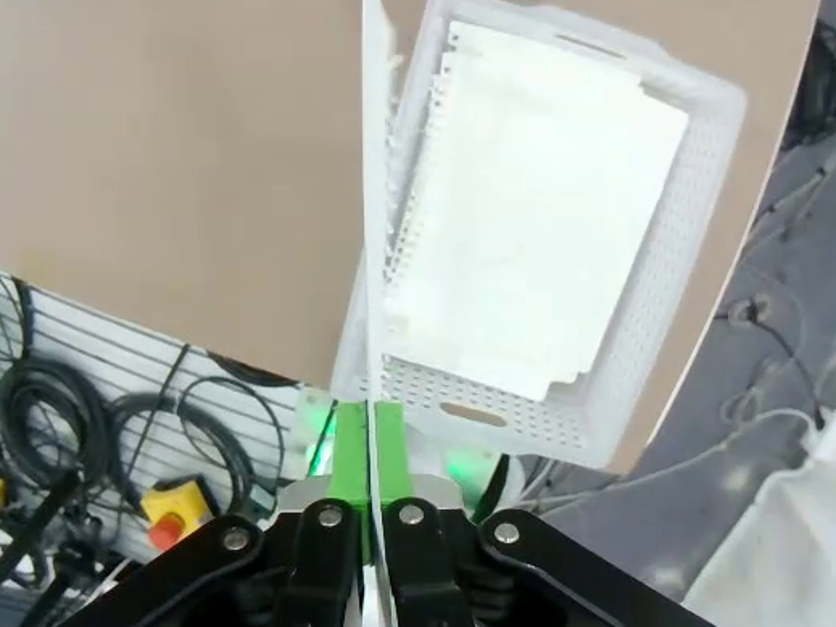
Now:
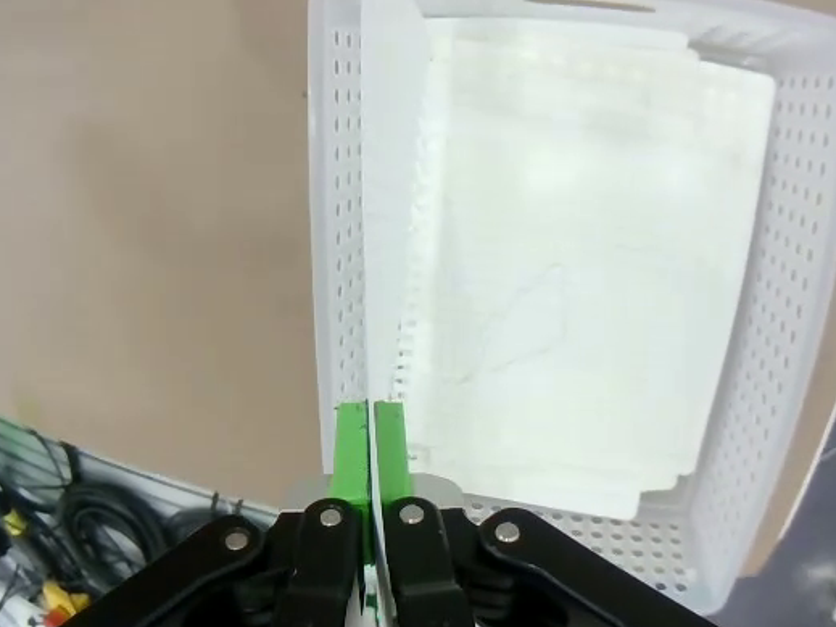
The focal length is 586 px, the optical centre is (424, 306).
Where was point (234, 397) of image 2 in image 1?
[252, 269]
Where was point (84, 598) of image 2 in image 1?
[1, 484]
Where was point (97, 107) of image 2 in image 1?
[197, 19]
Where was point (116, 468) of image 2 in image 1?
[71, 345]
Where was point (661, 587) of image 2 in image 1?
[564, 447]
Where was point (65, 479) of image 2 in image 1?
[14, 355]
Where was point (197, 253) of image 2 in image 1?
[255, 150]
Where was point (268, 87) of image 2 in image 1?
[348, 42]
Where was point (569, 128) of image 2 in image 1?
[550, 119]
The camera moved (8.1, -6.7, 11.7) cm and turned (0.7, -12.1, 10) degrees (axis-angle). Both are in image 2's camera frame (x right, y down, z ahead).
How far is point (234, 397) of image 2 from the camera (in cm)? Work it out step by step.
Same point in image 1: (252, 269)
Lens distortion: small
With the camera's turn undone = (252, 269) rotated by (-0.7, 12.1, -10) degrees = (377, 296)
Shift in x = 377 − 234 = 143 px
Pixels from centre = 377 − 424 = -47 px
Depth = (focal length × move right − pixels from centre × move ahead) ÷ shift = (586 × 8.1 − (-47) × 11.7) ÷ 143 = (4746.6 − (-549.9)) ÷ 143 = 5296.5 ÷ 143 = 37.0 cm
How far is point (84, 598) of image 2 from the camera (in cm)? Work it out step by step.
Same point in image 1: (1, 484)
Lens distortion: too large to triangulate
Depth ≈ 72.6 cm
